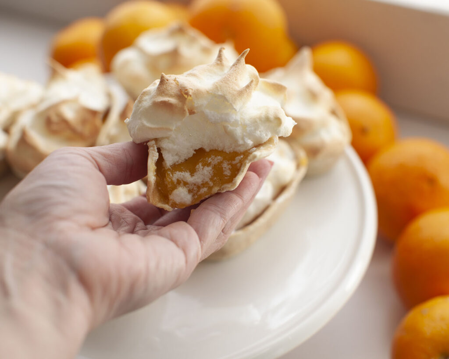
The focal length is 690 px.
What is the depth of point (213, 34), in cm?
56.8
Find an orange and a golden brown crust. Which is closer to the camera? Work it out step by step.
Orange: at (368, 121), depth: about 53.5 cm
Golden brown crust: at (196, 197), depth: about 35.0 cm
Depths: 35.0 < 53.5
Closer to the camera: golden brown crust
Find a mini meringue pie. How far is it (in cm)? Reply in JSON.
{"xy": [207, 129], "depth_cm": 34.5}
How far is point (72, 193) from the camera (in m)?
0.32
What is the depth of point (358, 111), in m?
0.54
